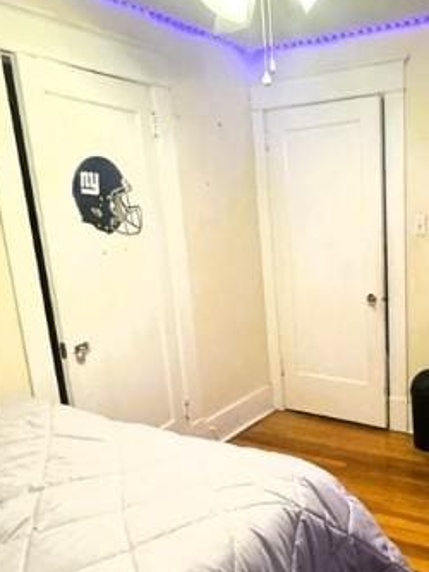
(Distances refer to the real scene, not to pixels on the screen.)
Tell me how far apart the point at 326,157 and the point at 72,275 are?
1699 mm

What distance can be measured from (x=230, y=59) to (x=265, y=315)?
1649 mm

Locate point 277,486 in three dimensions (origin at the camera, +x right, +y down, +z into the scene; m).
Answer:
(0.18, 0.54, 1.37)

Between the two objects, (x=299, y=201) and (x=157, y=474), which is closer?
(x=157, y=474)

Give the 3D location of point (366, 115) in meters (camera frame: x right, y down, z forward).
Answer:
(0.93, -1.00, 3.12)

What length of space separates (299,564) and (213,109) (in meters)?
2.70

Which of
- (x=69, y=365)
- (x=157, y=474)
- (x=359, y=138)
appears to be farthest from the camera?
(x=359, y=138)

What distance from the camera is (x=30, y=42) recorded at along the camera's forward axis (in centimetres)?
244

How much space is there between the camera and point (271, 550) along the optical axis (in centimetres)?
121

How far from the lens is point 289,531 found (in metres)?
1.27

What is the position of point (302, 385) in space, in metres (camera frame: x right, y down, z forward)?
(0.66, 0.73, 3.70)

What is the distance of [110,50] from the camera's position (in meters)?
2.73

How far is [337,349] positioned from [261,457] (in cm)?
205

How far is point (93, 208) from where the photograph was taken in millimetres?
2661

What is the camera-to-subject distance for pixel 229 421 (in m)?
3.45

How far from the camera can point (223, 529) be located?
121 cm

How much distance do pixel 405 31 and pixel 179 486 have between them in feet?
9.05

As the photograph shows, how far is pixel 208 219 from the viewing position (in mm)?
3284

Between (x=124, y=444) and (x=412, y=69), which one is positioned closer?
(x=124, y=444)

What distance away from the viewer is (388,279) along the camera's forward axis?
3.17 metres

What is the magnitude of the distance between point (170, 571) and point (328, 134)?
9.16 feet

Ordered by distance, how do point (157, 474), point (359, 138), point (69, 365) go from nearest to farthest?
point (157, 474) < point (69, 365) < point (359, 138)
